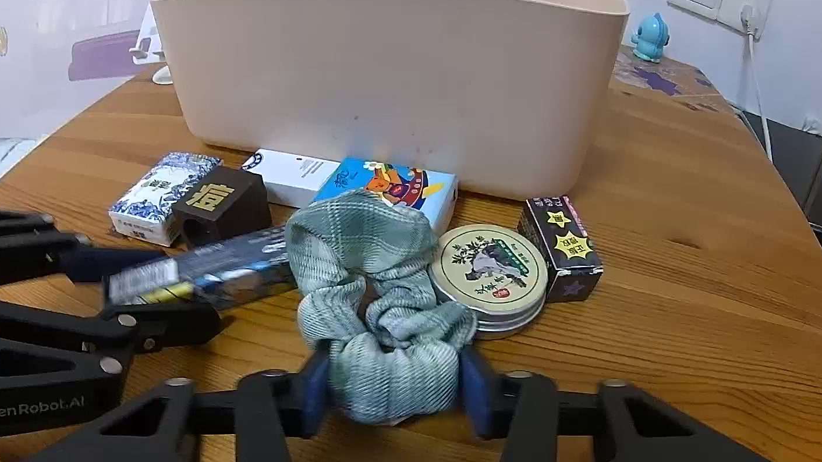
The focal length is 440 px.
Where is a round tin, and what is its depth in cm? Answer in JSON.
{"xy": [492, 276], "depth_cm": 17.8}
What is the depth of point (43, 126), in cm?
86.8
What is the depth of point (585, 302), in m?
0.194
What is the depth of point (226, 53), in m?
0.215
